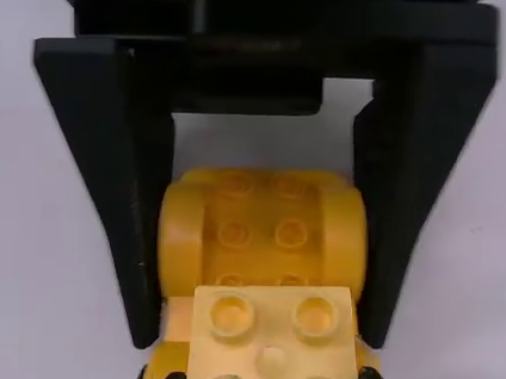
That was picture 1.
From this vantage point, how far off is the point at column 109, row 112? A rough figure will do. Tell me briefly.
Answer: Estimated at 11 centimeters.
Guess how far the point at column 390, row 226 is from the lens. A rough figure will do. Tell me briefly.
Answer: The point at column 390, row 226 sits about 12 centimeters away.
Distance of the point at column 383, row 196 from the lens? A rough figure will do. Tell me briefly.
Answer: Somewhere near 12 centimeters.
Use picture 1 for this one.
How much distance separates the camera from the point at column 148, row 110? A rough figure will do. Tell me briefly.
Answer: I'd estimate 13 centimeters.
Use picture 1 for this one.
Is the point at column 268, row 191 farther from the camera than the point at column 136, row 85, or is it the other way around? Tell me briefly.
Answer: The point at column 268, row 191 is the more distant one.
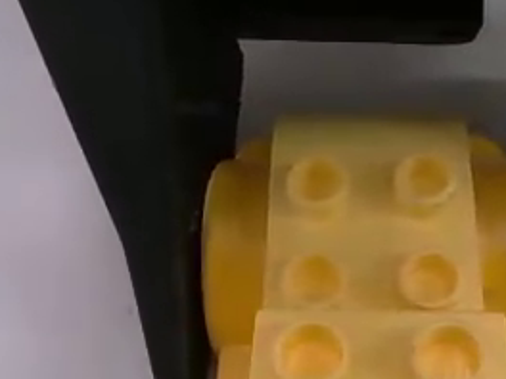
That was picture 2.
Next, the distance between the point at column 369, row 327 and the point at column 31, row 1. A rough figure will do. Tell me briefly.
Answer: It's about 6 centimeters.
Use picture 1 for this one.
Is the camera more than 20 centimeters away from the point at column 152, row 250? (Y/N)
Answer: N
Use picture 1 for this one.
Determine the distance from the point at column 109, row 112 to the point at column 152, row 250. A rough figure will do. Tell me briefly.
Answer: 4 centimeters or so.
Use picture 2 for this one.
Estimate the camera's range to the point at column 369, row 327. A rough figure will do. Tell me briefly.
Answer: It's 9 centimeters away.
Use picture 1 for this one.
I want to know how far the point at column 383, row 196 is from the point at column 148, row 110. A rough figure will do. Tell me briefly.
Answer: ~7 centimeters
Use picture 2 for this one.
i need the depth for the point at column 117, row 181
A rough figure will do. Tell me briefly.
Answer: Roughly 11 centimeters.
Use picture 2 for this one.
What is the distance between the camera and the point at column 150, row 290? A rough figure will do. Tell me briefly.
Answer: Roughly 12 centimeters.
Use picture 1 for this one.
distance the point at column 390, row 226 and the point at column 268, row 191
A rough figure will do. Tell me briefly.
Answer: Straight line: 4 centimeters.
